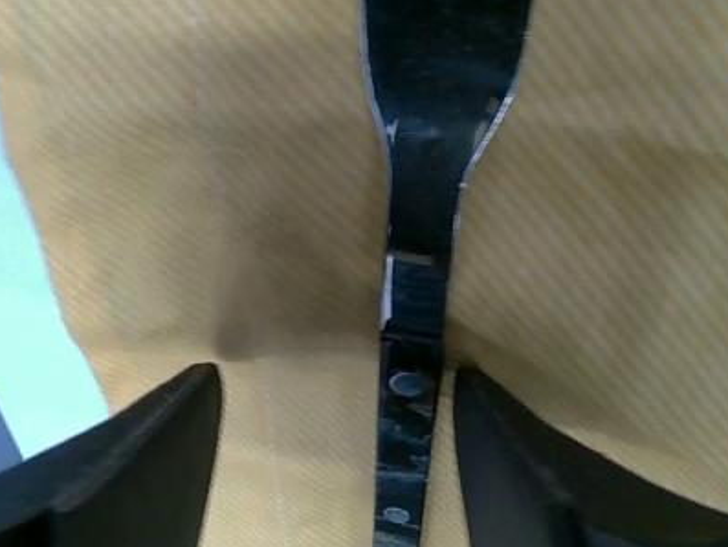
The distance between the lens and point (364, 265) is 5.1 inches.
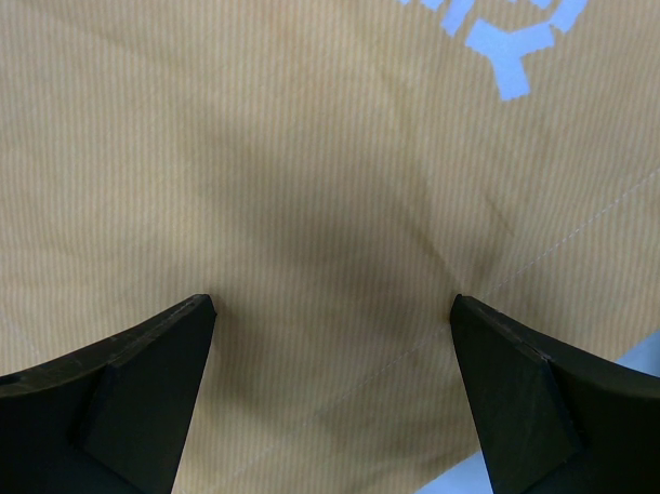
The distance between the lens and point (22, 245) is 5.7 inches.
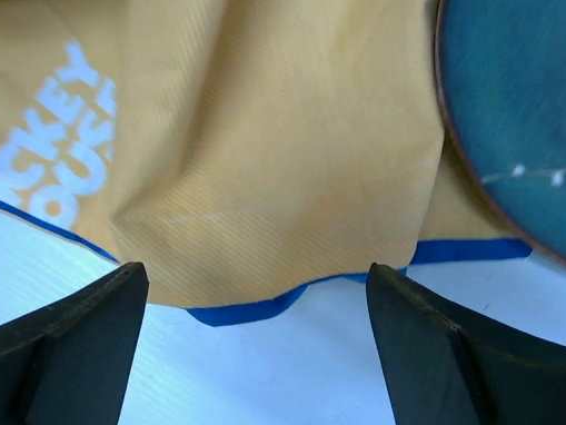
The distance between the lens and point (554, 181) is 8.3 inches.
